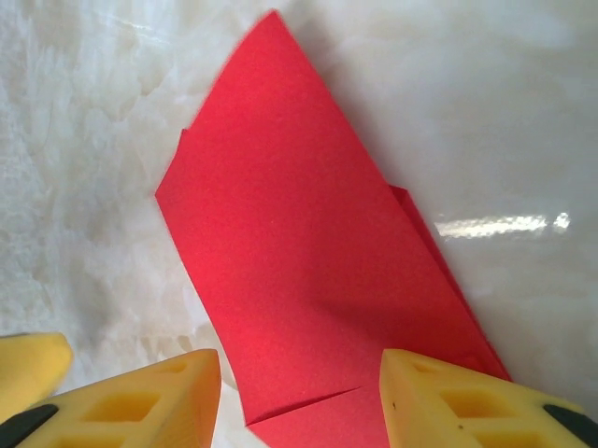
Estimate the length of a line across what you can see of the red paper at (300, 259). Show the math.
Actual size ≈ 11.2 cm
Endpoints: (210, 94), (379, 403)
Size in the image = sqrt((379 - 210)^2 + (403 - 94)^2) = 352 px
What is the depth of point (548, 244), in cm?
7.2
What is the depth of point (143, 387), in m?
0.071
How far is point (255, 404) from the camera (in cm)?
12.9
